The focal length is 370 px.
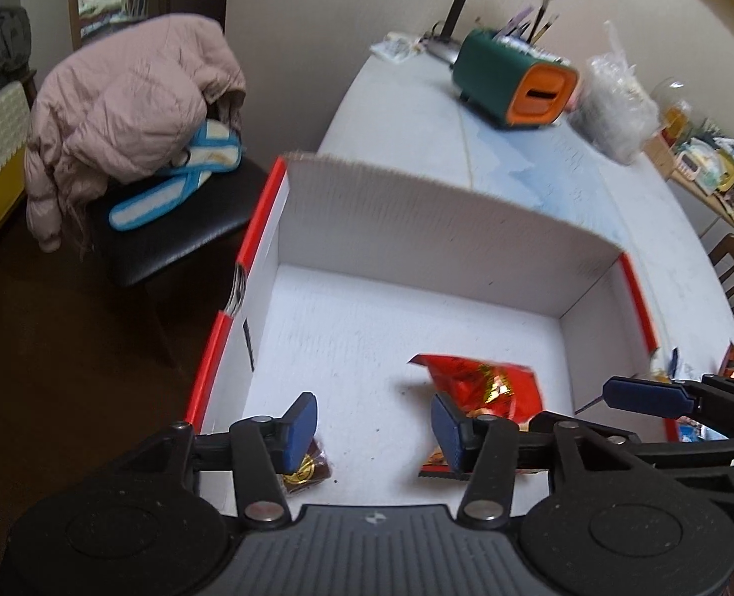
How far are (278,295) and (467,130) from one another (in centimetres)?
41.9

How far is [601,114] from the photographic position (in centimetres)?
60.0

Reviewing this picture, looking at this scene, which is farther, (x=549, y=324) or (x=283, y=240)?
(x=549, y=324)

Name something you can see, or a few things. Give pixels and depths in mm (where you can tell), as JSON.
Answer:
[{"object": "red snack bag", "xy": [484, 384], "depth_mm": 217}, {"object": "pink jacket", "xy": [129, 123], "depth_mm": 567}, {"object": "gold disc", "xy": [309, 471]}]

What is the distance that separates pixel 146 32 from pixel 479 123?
2.495 feet

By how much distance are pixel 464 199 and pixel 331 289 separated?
12.7cm

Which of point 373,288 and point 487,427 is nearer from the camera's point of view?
point 487,427

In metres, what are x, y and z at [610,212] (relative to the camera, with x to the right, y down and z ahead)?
(0.396, -0.144, 0.505)

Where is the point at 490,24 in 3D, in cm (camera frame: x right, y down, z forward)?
(33.4, -76.3, 79.0)

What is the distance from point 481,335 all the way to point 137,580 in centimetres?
30.5

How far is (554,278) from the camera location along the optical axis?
0.295 metres

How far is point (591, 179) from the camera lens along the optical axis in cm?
55.3

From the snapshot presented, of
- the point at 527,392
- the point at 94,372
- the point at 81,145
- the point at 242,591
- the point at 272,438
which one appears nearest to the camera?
the point at 242,591

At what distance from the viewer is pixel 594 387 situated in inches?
10.39

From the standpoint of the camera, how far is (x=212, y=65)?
0.725m

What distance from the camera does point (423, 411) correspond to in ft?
0.856

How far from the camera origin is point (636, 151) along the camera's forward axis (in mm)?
627

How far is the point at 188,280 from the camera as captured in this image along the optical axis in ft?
3.433
